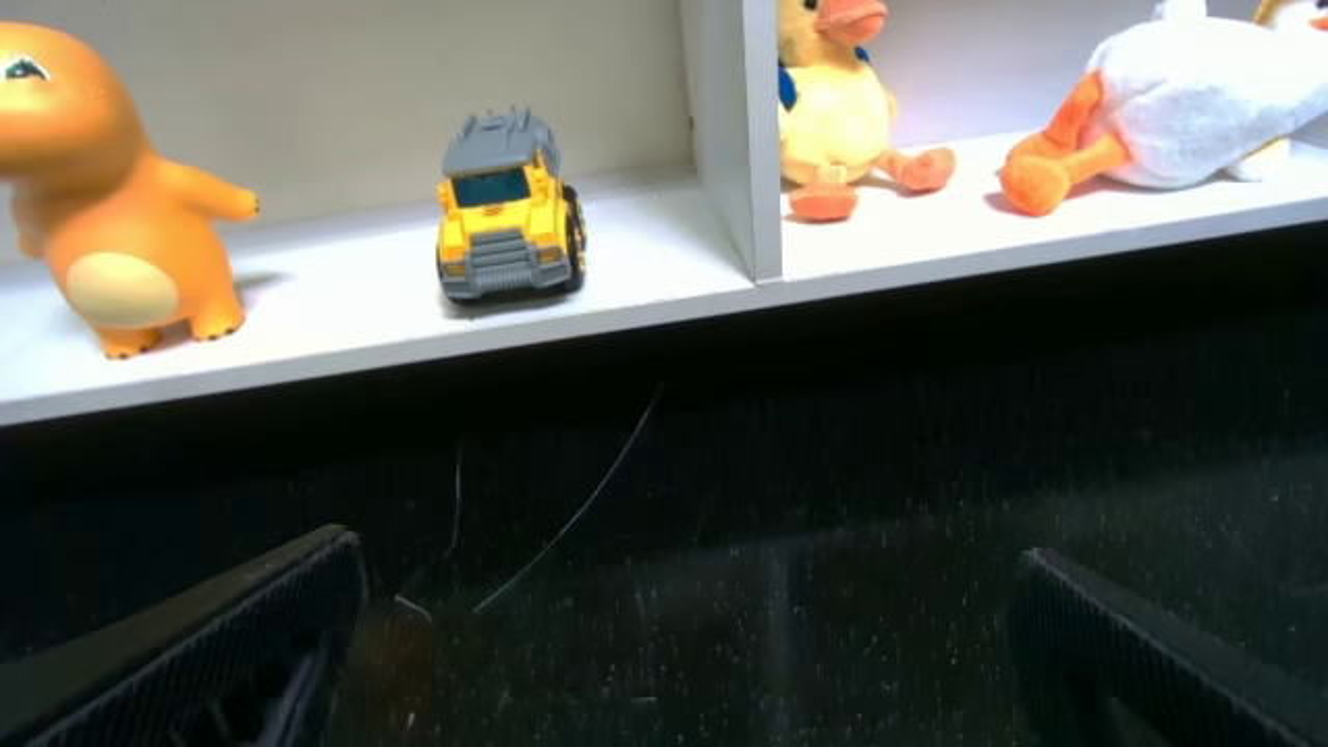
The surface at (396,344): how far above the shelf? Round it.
0.00 m
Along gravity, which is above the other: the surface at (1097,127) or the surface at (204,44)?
the surface at (204,44)
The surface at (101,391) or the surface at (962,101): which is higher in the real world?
the surface at (962,101)
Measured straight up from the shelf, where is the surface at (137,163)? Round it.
0.08 m
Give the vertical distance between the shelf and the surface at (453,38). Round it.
0.09 m
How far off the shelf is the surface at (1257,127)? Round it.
0.03 m
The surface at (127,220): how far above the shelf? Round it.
0.06 m
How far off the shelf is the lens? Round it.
0.15 m
